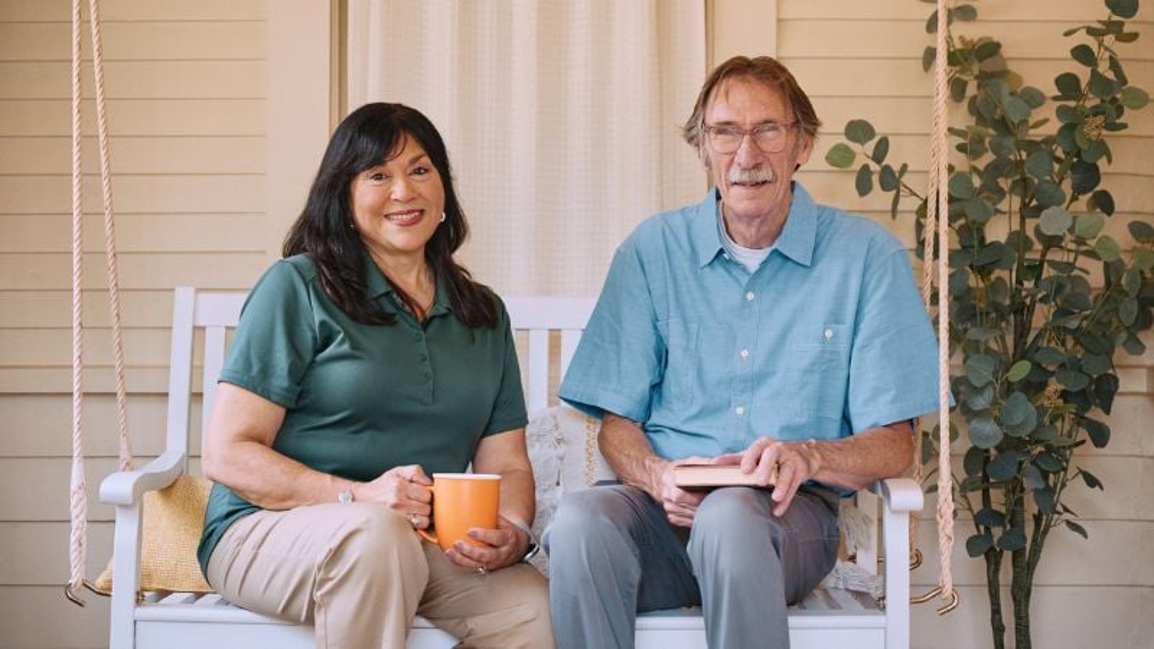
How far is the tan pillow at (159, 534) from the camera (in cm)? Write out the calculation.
Edges: (182, 474), (182, 592)
Actual size ≈ 19.7 cm
Apparent size = 592 − 474 = 118 px
Focal length ≈ 1320 px
Distance from the camera = focal length × actual size / apparent size = 1320 × 19.7 / 118 = 220.4 cm
